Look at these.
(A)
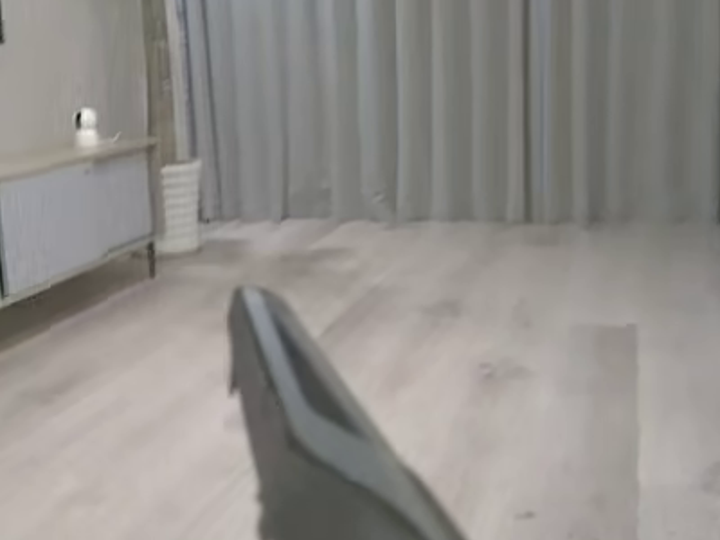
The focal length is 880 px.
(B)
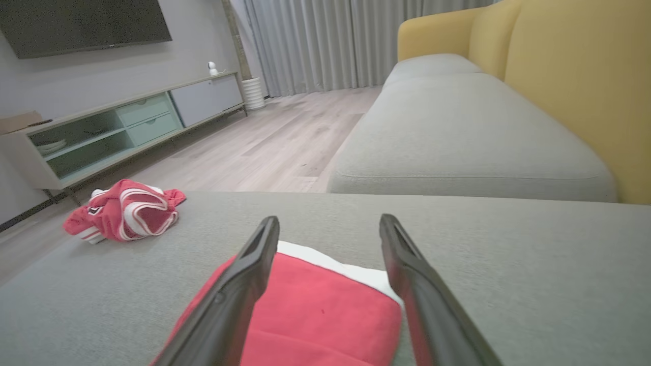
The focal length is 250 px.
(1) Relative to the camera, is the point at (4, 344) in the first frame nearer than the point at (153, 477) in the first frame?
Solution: No
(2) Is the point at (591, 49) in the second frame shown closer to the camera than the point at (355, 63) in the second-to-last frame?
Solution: Yes
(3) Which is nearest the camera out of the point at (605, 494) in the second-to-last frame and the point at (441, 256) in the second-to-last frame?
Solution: The point at (605, 494) in the second-to-last frame
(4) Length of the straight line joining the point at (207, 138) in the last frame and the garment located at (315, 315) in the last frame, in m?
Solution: 2.66 metres
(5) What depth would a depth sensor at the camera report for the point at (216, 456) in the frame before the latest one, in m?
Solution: 1.71 metres
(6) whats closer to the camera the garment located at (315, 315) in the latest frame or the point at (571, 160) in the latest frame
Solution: The garment located at (315, 315) in the latest frame
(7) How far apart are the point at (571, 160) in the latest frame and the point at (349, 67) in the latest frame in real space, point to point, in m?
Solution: 3.45 metres
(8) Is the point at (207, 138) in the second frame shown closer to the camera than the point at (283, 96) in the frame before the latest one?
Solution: Yes
